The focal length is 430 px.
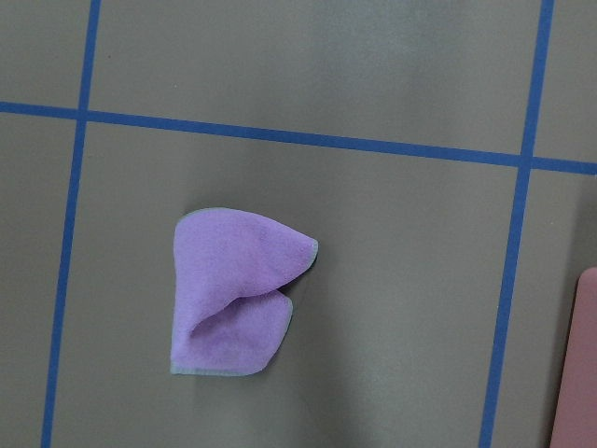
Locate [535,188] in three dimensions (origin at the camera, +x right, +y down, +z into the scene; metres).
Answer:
(0.198, -0.029, 0.362)

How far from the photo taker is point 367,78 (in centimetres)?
37.6

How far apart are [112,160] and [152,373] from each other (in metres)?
0.204

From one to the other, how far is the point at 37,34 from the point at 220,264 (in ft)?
0.974

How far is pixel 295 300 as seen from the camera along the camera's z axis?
0.388 m

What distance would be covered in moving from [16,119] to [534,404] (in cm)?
54.0

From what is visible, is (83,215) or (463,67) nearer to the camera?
(463,67)

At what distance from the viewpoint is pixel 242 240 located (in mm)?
351

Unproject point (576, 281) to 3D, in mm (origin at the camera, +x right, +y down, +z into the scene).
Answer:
(231, 49, 360)

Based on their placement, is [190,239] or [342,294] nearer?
[190,239]

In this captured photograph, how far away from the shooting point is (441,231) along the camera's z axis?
0.372 m

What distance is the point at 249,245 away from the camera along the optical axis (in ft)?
1.160

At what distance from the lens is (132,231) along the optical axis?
404mm

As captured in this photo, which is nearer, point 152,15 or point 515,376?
point 515,376

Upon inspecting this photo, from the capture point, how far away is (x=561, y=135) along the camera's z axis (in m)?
0.359

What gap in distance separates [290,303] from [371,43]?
238 mm

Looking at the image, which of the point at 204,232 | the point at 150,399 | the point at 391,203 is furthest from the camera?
the point at 150,399

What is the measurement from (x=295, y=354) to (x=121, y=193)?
0.719 feet

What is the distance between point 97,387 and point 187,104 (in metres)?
0.282

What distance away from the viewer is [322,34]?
380 mm

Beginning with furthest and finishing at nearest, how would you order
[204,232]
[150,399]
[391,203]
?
[150,399] > [391,203] > [204,232]

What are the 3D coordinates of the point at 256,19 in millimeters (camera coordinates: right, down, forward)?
(-39, -182, 386)

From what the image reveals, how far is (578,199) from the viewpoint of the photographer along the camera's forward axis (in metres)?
0.358
